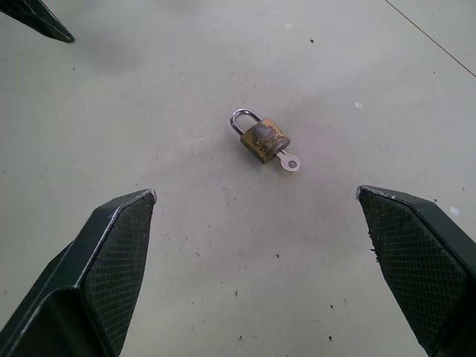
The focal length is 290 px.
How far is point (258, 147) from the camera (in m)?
0.19
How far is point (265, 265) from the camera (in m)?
0.16
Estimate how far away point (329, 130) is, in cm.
19.8
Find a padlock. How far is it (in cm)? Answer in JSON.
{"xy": [263, 139], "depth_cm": 18.7}
